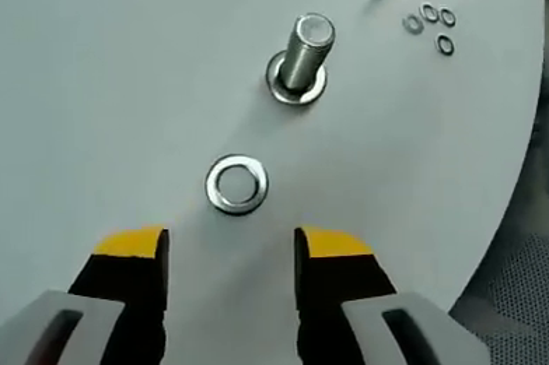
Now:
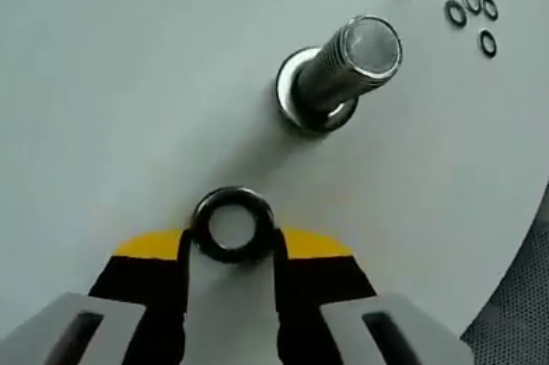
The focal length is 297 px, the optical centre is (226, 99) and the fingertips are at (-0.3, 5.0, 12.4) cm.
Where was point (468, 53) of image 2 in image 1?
[426, 54]
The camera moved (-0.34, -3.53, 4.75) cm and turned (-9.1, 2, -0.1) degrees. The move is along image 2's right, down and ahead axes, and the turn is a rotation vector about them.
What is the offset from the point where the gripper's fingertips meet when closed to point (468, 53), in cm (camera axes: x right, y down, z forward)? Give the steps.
Same point in image 1: (426, 54)
Lens distortion: too large to triangulate
Depth by eye ≈ 13.5 cm
Right of the camera ≈ 14.8 cm
Down from the camera ≈ -2.8 cm
From the fingertips = (right, down, depth) − fingertips = (14.8, -2.8, 13.5) − (-0.3, 5.0, 12.4) = (15.1, -7.8, 1.1) cm
Between the fingers? no
